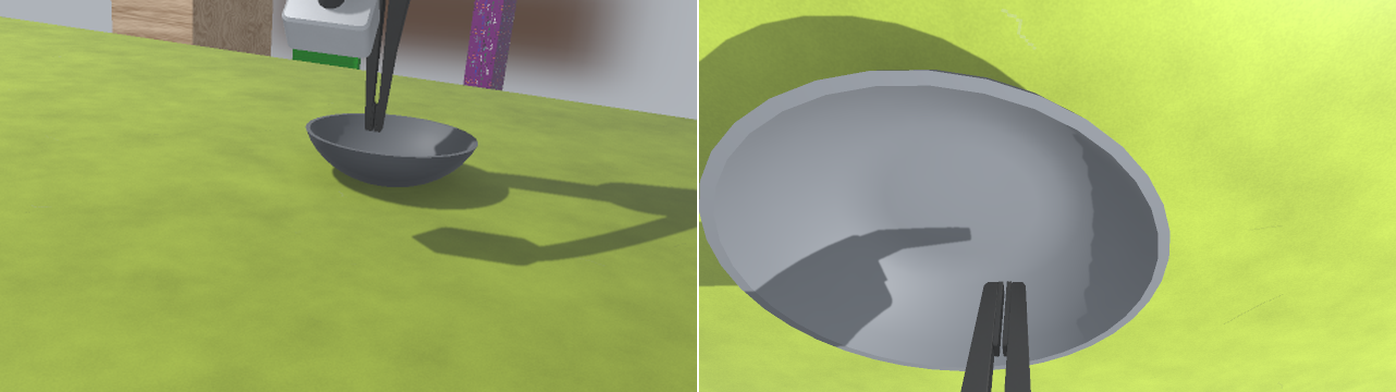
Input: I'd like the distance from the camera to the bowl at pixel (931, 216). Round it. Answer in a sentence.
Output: It's roughly 5 inches from the lens.
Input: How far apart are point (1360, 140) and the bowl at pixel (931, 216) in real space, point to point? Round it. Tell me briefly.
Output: ~5 inches
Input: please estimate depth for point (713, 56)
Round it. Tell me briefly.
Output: Maybe 4 inches.
